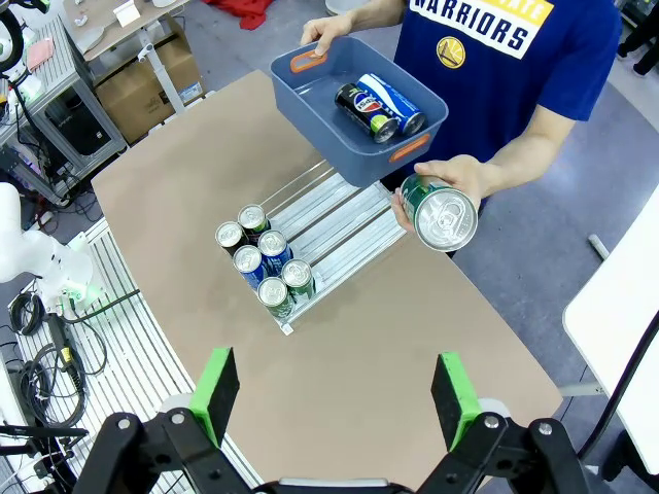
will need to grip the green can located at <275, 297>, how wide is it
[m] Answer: The green can located at <275, 297> is roughly 0.048m across.
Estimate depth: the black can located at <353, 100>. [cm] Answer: The black can located at <353, 100> appears at a camera distance of 58.6cm.
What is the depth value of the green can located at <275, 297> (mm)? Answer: Seen from the camera, the green can located at <275, 297> lies at a depth of 624mm.
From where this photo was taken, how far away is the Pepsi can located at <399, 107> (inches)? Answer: The distance from the camera to the Pepsi can located at <399, 107> is 22.8in.
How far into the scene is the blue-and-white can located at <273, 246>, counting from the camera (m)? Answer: From the lens, the blue-and-white can located at <273, 246> is about 0.654m away.
